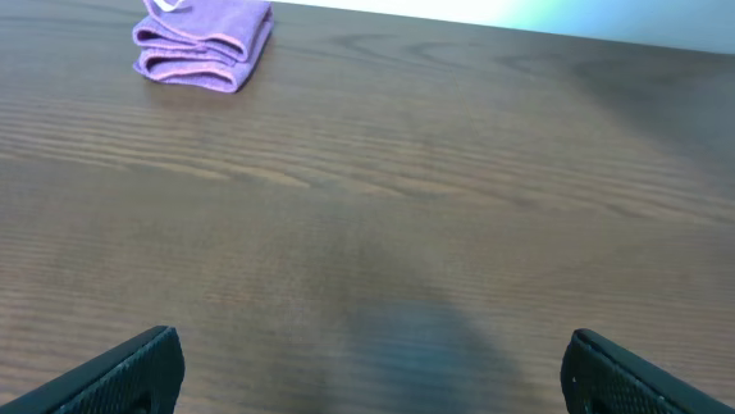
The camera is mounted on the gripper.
30 inches — is the purple cloth closer than that to the camera? (Y/N) Y
Is it the spot at pixel (388, 277) or the spot at pixel (346, 139) that's closer to the camera? the spot at pixel (388, 277)
At what distance from the camera does the spot at pixel (154, 368) appear? Use inches. A rough figure will do. 3 inches
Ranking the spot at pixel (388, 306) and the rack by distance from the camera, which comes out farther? rack not visible
